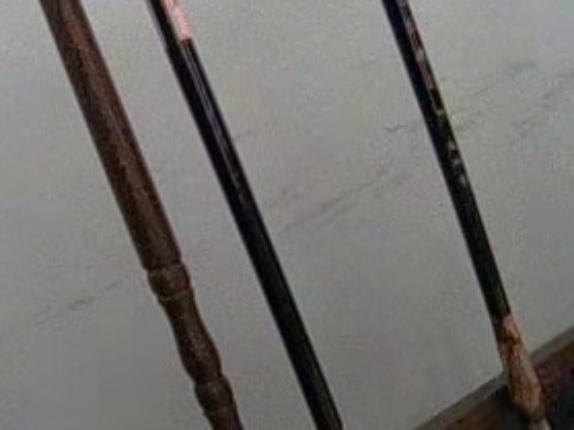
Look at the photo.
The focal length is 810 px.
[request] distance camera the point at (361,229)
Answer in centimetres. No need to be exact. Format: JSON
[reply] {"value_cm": 47}
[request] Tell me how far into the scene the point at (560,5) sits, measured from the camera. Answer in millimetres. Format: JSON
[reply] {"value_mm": 527}
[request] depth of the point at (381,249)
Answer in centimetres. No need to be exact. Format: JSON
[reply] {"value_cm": 47}
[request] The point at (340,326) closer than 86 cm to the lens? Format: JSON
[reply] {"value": true}
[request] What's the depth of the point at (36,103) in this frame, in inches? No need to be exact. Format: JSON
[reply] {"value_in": 15}
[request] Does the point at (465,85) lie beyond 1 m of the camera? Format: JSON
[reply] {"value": false}
